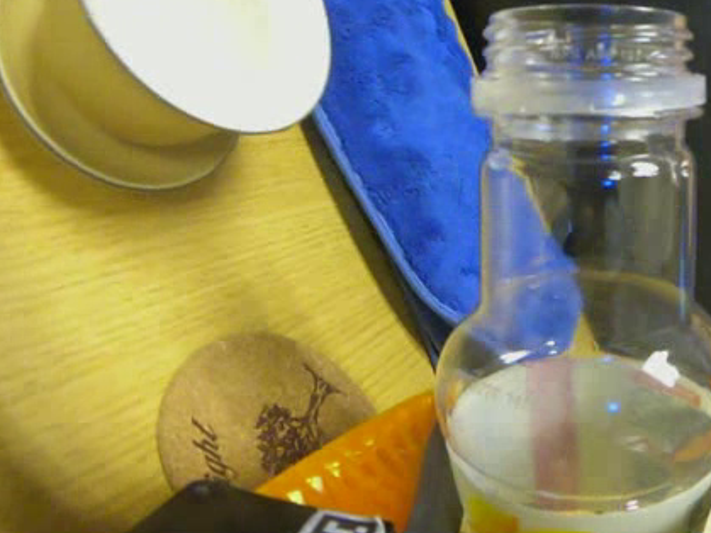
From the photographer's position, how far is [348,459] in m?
0.118

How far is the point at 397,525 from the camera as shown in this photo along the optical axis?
9.4 centimetres

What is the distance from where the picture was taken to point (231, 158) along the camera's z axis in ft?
0.726

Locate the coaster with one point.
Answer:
(255,409)

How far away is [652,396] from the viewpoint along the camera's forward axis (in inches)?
3.31

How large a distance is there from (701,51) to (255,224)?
412 millimetres

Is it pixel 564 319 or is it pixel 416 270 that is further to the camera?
pixel 416 270

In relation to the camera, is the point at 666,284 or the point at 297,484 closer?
the point at 666,284

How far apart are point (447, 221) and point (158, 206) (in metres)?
0.154

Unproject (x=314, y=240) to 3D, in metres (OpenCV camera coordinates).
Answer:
(-0.019, -0.013, 0.248)

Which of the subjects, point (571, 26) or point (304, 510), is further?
point (304, 510)

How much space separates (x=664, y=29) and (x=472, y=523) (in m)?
0.125

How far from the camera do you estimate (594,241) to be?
0.083 metres

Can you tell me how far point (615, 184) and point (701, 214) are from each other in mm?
433

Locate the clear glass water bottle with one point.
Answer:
[587, 323]

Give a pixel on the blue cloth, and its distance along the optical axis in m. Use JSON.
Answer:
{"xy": [391, 87], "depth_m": 0.278}

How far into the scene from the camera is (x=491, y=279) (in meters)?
0.100

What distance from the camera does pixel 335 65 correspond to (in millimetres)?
256

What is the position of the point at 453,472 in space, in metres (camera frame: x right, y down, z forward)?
(0.017, 0.053, 0.115)

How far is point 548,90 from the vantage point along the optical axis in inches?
2.95
